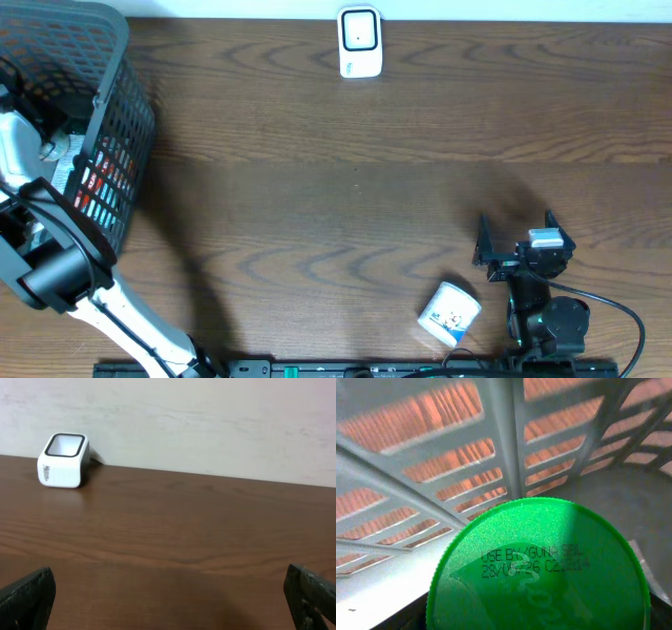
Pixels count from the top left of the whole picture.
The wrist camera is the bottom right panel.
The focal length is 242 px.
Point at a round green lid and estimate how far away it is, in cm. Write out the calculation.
Position in the image: (538, 574)
Opposite edges: (436, 571), (642, 571)
Size in the image = 642 − 436 = 206 px
Real size ≈ 6.3 cm
Distance = focal length × real size ÷ size in the image = 242 × 6.3 ÷ 206 = 7.4 cm
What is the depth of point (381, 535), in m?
0.101
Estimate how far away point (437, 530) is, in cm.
13.0
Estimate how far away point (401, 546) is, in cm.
12.7
